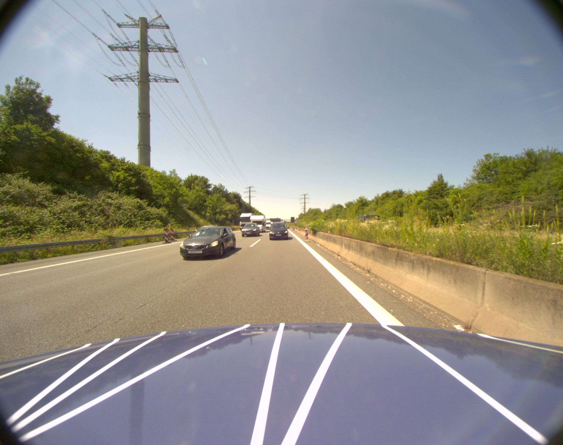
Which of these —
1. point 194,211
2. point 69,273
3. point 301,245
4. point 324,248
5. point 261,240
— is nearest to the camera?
point 69,273

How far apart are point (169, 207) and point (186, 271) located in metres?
30.9

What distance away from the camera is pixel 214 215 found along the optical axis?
5289 centimetres

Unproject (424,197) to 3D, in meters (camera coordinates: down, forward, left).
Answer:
(-5.08, 37.36, -26.90)

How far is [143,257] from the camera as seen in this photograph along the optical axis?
34.9 ft

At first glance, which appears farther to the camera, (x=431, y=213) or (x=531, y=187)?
(x=431, y=213)

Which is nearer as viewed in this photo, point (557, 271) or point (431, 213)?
point (557, 271)

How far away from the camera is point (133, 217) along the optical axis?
72.2 feet

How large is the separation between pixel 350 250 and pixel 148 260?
30.7 ft

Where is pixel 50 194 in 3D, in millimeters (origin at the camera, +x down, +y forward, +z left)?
(-2651, 17477, 20524)

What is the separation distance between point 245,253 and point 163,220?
22.2 metres

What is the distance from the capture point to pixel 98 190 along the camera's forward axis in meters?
24.1

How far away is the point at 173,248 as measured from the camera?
14.2 metres

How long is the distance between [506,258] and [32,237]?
72.4 ft

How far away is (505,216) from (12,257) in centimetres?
4069

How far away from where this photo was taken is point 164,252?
40.6ft

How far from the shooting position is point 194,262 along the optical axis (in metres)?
8.73

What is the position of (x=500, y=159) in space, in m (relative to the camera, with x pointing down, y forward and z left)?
(-11.20, 33.89, -37.29)

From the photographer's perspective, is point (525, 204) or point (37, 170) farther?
point (525, 204)

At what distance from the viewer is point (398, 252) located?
4.82 m

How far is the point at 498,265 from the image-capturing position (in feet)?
10.5

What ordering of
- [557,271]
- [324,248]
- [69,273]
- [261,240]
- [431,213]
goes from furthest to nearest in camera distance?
[431,213] > [261,240] > [324,248] > [69,273] > [557,271]

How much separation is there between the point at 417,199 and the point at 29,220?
172 ft
